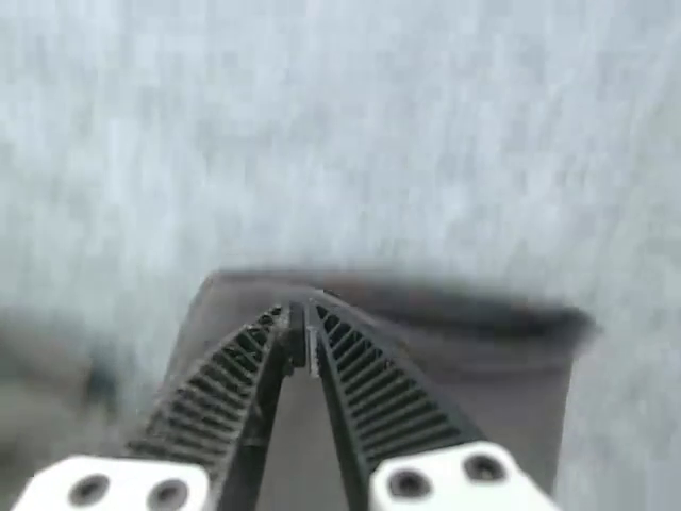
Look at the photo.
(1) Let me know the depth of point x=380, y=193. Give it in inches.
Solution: Estimated at 5.8 in.
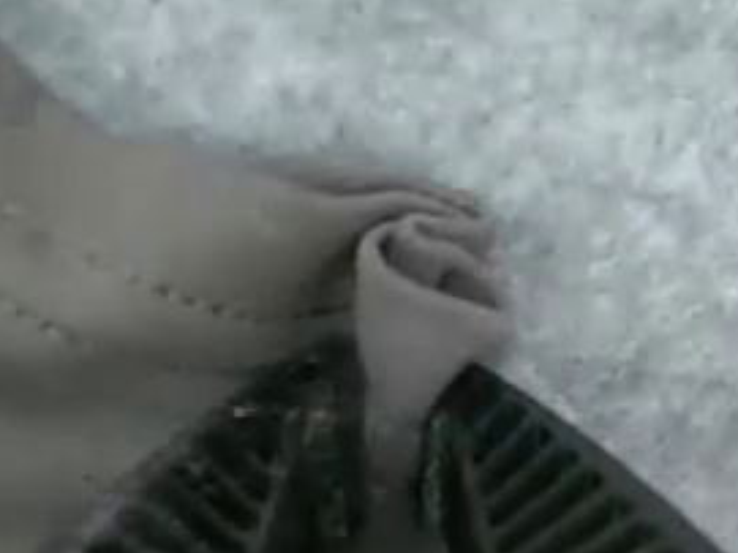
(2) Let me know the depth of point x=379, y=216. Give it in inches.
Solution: Estimated at 4.6 in.
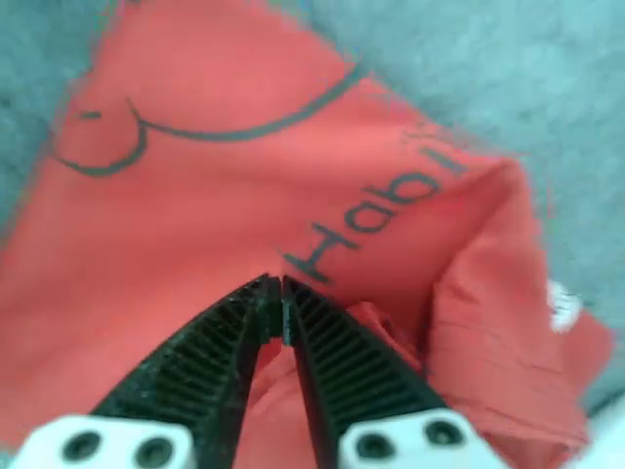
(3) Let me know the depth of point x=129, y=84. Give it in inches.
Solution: Estimated at 4.8 in.
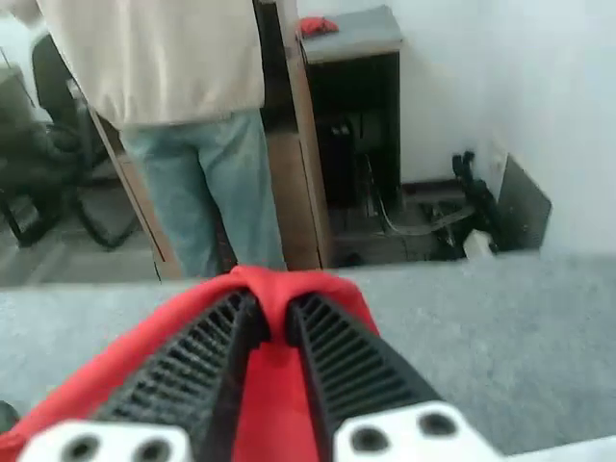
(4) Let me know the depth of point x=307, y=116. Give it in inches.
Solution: Estimated at 44.9 in.
